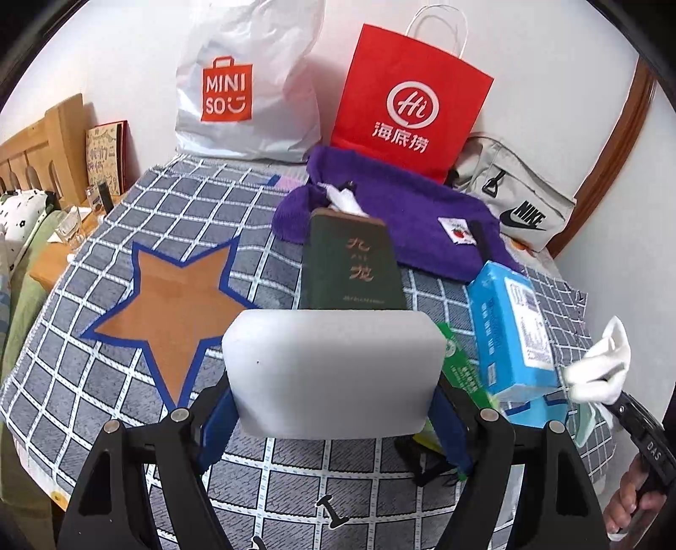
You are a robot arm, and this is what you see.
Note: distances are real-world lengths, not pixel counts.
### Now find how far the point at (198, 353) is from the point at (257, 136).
12.4 inches

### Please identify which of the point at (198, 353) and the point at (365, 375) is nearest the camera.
the point at (365, 375)

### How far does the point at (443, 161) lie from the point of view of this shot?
15.6 inches

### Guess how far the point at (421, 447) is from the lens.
7.2 inches

